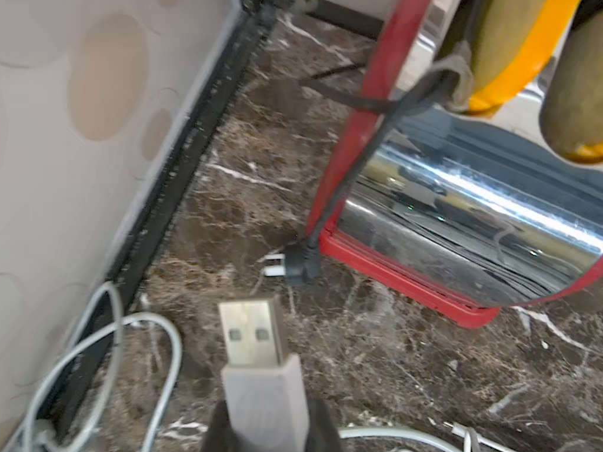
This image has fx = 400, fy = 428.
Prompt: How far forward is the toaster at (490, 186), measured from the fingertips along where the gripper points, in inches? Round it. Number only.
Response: 6

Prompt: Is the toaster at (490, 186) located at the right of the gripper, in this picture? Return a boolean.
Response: true

